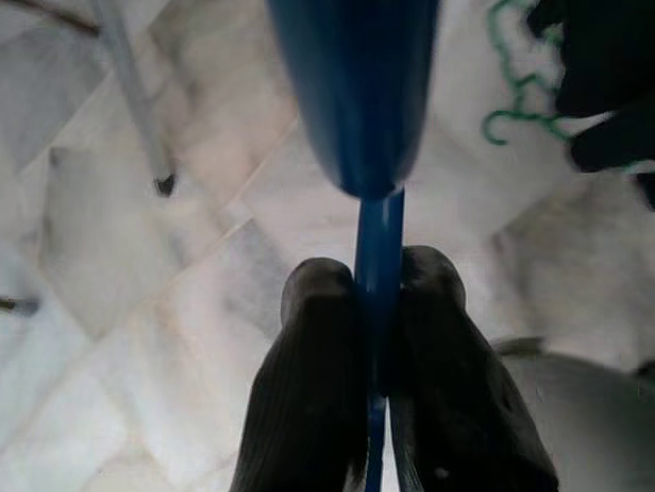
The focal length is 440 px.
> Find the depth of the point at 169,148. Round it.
About 0.70m
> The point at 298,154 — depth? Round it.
About 0.67m
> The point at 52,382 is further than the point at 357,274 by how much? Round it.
About 0.64m
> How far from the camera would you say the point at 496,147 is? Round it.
About 0.62m
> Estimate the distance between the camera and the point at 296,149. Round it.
About 0.67m
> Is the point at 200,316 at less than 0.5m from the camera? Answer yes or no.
No
